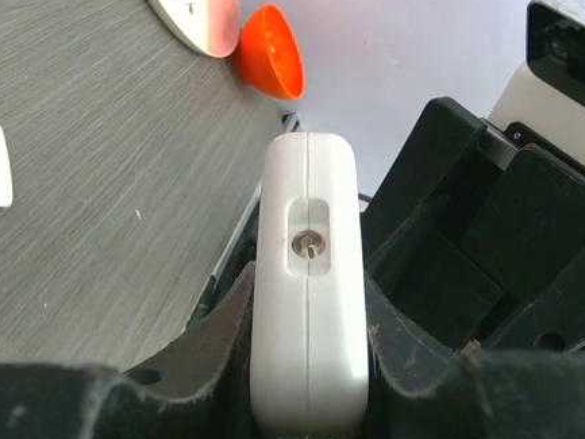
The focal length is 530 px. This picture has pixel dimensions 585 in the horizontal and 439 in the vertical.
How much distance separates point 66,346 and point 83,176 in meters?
0.112

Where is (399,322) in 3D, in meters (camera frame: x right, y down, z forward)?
(0.021, 0.020, 0.105)

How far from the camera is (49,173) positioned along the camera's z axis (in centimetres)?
33.4

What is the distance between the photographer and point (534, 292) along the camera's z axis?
7.15 inches

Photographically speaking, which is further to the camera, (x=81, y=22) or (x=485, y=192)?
(x=81, y=22)

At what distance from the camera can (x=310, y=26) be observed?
0.692 m

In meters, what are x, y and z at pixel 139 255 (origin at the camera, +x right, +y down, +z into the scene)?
(-0.112, 0.027, 0.399)

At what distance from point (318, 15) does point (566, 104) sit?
0.559 meters

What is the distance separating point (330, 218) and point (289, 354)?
0.029 metres

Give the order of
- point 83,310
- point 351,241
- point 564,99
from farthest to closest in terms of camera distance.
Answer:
point 83,310, point 564,99, point 351,241

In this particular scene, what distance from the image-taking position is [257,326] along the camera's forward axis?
95 millimetres

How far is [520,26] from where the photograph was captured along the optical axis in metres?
0.641

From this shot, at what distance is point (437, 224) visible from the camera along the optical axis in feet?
0.677

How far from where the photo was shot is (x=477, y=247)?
19.6 centimetres

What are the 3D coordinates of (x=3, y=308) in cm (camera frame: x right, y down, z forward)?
(-15.3, 4.7, 28.7)

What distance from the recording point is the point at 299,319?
0.308 feet

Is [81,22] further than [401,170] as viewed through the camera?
Yes

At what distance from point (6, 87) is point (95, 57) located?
92 millimetres

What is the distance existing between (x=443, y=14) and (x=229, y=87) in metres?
0.288

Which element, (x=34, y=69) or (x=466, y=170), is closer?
(x=466, y=170)

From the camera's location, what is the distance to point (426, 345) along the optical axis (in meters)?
0.093

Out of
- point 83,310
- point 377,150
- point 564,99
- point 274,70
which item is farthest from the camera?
point 377,150

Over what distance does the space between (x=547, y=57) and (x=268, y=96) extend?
1.815 ft
